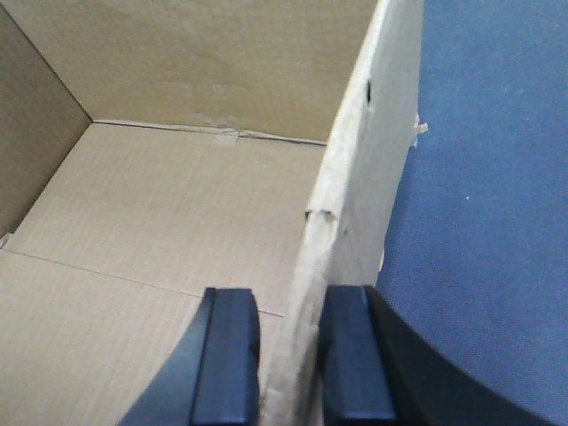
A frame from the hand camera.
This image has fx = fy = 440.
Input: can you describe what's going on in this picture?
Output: it's a close view down into an empty-looking brown cardboard box, with one of its walls running up through the middle of the frame. two dark gripper fingers are at the bottom, one on each side of that wall. a plain dark blue surface fills the right side.
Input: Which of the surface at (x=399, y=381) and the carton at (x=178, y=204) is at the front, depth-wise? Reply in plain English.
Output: The surface at (x=399, y=381), it seems.
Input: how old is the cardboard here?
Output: can't tell from a photo
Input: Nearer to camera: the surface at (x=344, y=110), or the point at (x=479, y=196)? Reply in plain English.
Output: Closer: the surface at (x=344, y=110)
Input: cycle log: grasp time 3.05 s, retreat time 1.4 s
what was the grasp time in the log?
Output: 3.05 s
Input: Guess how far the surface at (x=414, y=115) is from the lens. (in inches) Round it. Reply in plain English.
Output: I'd say 12 inches.
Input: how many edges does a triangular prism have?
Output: a triangular prism has nine edges.
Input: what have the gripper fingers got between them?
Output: the wall of a cardboard box
